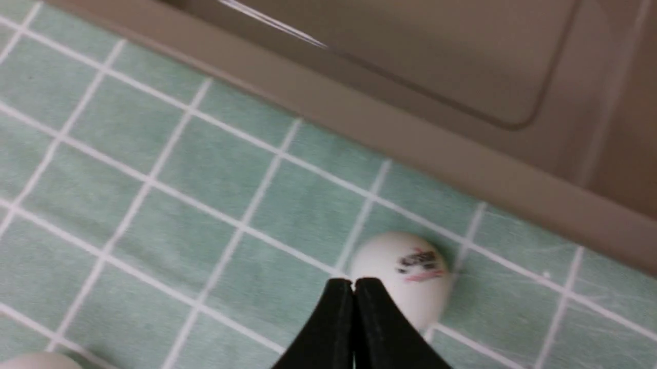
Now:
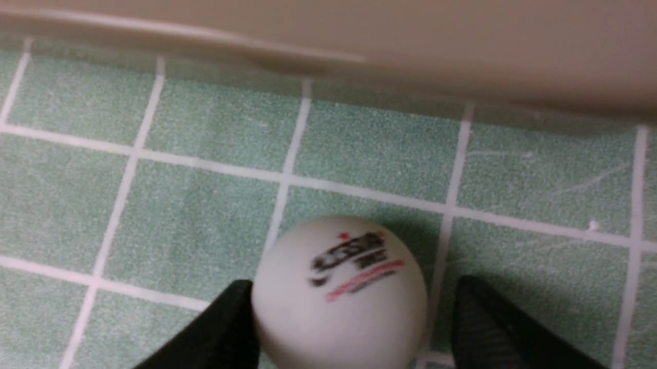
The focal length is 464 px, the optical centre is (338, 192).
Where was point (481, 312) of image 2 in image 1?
on the gripper
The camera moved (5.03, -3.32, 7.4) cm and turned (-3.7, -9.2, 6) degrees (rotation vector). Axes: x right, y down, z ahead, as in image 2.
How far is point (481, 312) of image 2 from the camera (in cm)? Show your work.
Match in image 1: it moves with the camera, so can't triangulate
Depth by eye ≈ 9.9 cm
